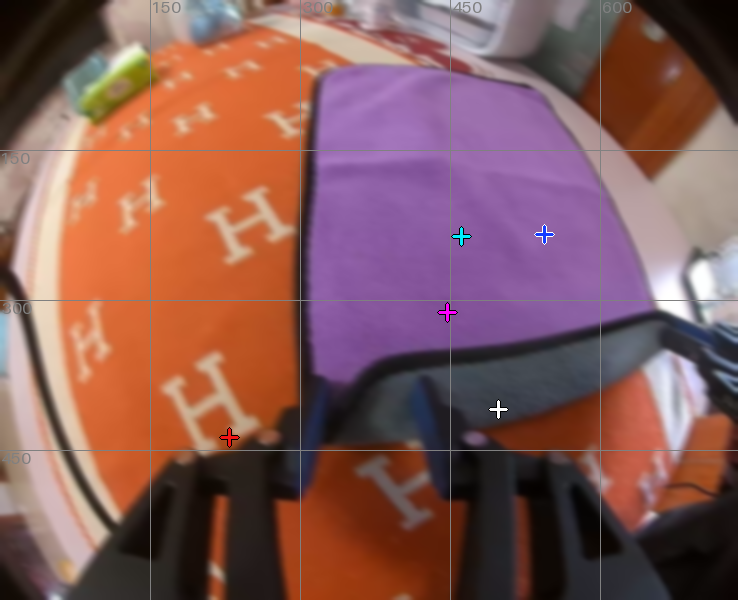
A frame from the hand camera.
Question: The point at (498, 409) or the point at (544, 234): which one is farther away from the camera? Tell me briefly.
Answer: I'd go with the point at (544, 234).

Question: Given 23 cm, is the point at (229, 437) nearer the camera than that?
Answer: Yes.

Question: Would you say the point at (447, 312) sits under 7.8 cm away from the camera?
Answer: No.

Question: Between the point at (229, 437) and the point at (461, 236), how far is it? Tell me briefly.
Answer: My estimate is 17.0 cm.

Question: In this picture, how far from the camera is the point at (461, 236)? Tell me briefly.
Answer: It's about 15.7 cm away.

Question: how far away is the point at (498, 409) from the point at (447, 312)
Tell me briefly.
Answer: Approximately 5.6 cm.

